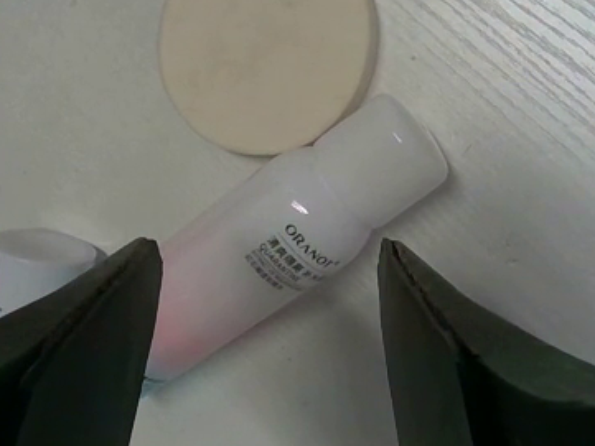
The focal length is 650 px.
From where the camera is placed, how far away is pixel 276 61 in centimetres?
23.6

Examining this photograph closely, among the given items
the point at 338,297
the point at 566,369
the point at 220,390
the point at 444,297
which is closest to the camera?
the point at 566,369

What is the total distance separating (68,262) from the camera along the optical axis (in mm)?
265

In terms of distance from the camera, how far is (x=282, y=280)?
0.709ft

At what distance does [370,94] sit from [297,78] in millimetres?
27

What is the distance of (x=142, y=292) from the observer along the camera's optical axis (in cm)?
13.5

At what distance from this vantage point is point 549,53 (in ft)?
0.697

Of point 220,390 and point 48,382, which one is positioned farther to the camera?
point 220,390

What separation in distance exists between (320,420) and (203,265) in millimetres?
84

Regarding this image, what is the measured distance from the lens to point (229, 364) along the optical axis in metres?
0.271

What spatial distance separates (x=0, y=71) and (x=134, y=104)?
0.257 feet

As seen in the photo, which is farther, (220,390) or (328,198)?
(220,390)

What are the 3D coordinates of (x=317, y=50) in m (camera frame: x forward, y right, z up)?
(0.229, 0.007, 0.062)

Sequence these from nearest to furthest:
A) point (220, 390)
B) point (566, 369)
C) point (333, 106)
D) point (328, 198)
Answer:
point (566, 369)
point (328, 198)
point (333, 106)
point (220, 390)

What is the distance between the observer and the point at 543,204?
219 millimetres

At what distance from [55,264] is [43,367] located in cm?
18.8

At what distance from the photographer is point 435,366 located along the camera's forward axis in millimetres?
95

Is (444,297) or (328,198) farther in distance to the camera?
(328,198)

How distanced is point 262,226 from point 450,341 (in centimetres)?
12.7

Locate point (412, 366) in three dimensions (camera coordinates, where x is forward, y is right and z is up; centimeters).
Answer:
(11.3, 2.0, -2.5)

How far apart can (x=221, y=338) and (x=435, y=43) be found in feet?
0.425

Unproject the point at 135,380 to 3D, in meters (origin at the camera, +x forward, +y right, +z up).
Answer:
(0.132, -0.033, -0.032)

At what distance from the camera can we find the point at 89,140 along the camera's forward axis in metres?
0.286
